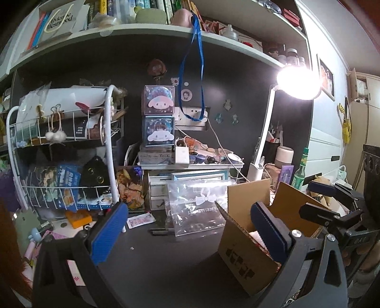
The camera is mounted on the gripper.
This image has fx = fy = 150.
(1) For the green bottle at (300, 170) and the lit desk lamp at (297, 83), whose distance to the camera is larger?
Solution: green bottle
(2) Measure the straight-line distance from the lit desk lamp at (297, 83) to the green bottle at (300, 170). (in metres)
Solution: 0.335
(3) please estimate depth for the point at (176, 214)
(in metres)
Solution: 0.358
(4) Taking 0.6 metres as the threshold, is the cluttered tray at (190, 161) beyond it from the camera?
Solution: no
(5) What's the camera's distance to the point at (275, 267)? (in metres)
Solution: 0.130
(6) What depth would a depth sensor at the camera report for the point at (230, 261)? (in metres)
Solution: 0.241
